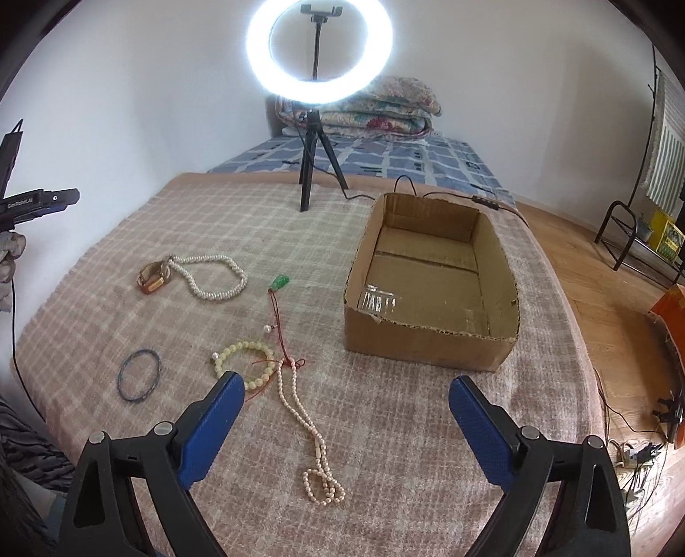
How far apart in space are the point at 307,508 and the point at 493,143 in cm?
186.1

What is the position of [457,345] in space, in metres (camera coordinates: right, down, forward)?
(0.099, 0.056, 0.209)

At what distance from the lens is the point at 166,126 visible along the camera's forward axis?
1.891 ft

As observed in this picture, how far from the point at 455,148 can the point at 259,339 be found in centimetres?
133.7

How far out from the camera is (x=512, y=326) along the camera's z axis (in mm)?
218

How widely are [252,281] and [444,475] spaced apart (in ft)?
1.023

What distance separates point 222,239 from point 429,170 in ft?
2.204

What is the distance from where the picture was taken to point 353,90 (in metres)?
0.388

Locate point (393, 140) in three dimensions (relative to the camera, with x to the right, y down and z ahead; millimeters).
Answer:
(232, -639, 1105)

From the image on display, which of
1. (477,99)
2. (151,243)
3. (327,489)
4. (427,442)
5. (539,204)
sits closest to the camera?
(327,489)

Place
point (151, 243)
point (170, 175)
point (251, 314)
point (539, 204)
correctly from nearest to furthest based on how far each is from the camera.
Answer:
point (251, 314)
point (151, 243)
point (170, 175)
point (539, 204)

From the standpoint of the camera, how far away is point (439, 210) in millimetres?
401

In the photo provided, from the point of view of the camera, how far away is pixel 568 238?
1.198 m

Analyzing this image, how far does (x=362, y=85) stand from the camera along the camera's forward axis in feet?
1.237

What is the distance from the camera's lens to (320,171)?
2.378ft

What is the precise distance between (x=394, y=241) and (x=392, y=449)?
29.7 centimetres

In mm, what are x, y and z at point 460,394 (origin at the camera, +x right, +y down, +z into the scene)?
(47, 46, 92)

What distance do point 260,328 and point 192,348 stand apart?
84 mm

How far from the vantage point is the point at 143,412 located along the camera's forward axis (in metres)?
0.194

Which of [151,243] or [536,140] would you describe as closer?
[151,243]

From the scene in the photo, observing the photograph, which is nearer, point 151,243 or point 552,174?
point 151,243

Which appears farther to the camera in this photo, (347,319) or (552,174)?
(552,174)

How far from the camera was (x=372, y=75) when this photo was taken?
357mm
